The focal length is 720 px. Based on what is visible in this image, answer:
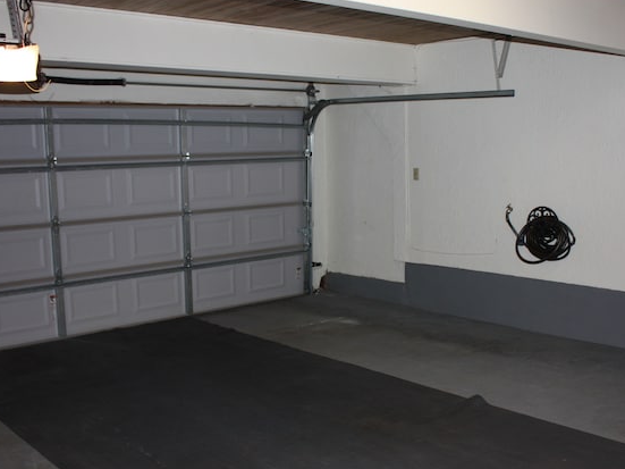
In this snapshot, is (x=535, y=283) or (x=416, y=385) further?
(x=535, y=283)

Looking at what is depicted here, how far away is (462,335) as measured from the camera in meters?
6.48

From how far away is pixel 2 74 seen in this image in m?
3.57

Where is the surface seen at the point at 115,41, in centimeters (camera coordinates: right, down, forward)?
(-144, -141, 526)

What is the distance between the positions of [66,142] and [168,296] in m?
1.83

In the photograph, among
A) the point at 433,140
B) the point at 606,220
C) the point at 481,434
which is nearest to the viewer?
the point at 481,434

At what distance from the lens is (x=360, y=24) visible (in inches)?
234

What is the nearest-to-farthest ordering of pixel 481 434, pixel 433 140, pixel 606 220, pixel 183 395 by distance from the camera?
1. pixel 481 434
2. pixel 183 395
3. pixel 606 220
4. pixel 433 140

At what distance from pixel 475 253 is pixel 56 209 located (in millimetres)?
3971

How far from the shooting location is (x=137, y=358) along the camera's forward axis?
594 centimetres

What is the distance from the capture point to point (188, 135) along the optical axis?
7289mm

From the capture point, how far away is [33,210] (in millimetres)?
6333

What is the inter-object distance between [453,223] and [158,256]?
9.77ft

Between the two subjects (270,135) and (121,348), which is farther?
(270,135)

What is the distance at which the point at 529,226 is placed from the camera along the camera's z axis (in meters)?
6.48

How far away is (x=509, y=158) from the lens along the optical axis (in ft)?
22.0

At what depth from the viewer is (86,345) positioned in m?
6.32

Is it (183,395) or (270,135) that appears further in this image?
(270,135)

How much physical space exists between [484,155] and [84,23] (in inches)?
149

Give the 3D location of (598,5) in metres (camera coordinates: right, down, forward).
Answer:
(1.80, -1.44, 4.53)

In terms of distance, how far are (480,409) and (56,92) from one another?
4455 mm

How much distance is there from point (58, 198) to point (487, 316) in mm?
4170

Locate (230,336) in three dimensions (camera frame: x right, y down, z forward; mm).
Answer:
(-751, 939, 6590)
